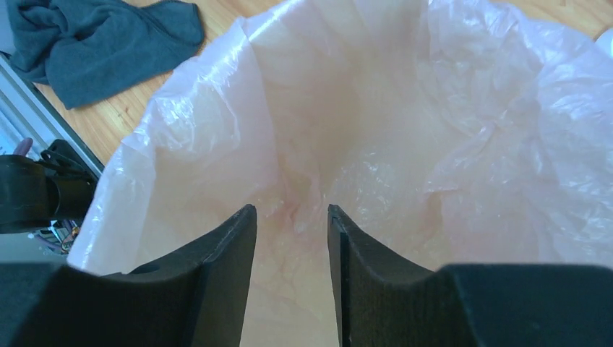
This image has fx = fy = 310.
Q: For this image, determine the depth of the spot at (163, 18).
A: The camera sees the spot at (163, 18) at a depth of 44.7 centimetres.
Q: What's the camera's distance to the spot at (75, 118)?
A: The spot at (75, 118) is at a depth of 48.6 centimetres.
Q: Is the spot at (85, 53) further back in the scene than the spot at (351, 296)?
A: Yes
